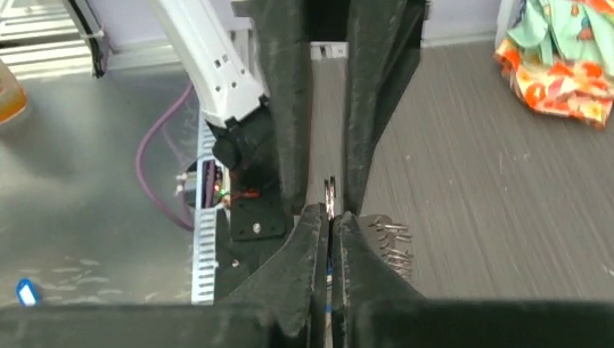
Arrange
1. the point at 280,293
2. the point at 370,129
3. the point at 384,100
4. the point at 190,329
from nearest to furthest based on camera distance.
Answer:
the point at 190,329
the point at 280,293
the point at 370,129
the point at 384,100

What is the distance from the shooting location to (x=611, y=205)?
614 millimetres

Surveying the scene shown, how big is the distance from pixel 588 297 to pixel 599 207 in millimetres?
130

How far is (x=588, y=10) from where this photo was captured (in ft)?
2.272

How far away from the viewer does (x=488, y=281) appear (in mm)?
575

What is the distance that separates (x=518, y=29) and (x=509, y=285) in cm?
38.6

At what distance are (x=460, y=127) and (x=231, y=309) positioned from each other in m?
0.715

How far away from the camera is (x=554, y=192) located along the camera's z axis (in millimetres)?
632

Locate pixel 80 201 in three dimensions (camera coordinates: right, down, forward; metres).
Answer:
(-0.307, 0.037, 0.692)

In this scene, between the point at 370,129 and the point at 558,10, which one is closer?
the point at 370,129

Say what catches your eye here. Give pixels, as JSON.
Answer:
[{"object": "blue key", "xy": [328, 280]}]

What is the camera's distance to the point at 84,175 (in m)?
0.718

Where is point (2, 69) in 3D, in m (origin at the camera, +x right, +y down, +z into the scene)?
(-0.440, -0.153, 0.738)

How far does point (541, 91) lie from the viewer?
67.8cm

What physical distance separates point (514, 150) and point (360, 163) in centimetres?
59.7

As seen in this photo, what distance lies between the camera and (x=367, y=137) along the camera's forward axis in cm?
14.7

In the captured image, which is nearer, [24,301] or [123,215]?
[24,301]

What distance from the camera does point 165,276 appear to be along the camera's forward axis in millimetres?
616
